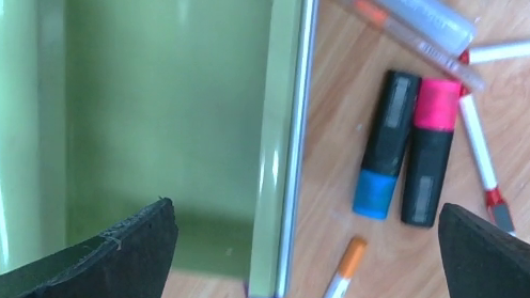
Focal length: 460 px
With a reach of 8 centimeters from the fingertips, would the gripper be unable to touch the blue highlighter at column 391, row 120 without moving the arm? Yes
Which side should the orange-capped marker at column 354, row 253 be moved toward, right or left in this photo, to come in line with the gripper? left
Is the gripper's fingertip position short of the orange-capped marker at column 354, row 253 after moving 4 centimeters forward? Yes
